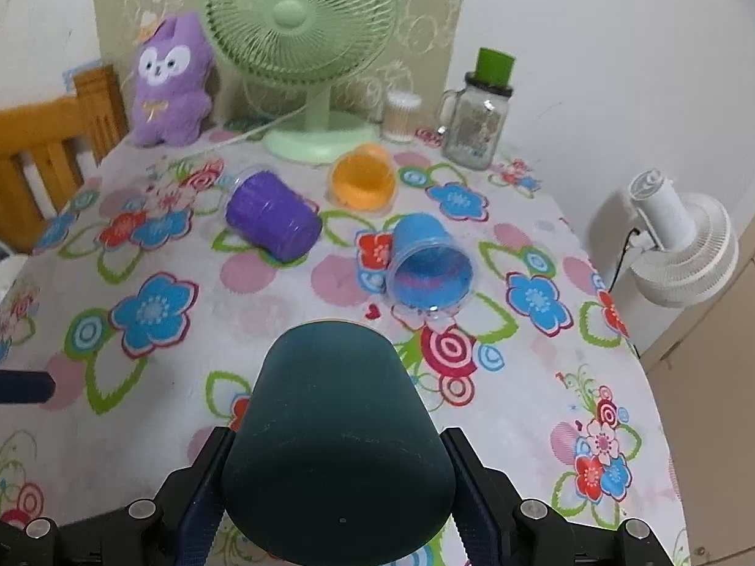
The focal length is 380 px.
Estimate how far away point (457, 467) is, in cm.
9.4
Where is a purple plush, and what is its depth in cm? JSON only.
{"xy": [172, 103], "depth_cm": 44.4}
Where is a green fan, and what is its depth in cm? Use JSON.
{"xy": [308, 30], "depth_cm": 29.4}
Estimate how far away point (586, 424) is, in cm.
27.2
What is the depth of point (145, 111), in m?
0.447
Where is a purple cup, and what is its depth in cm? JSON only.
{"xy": [264, 210], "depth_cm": 31.9}
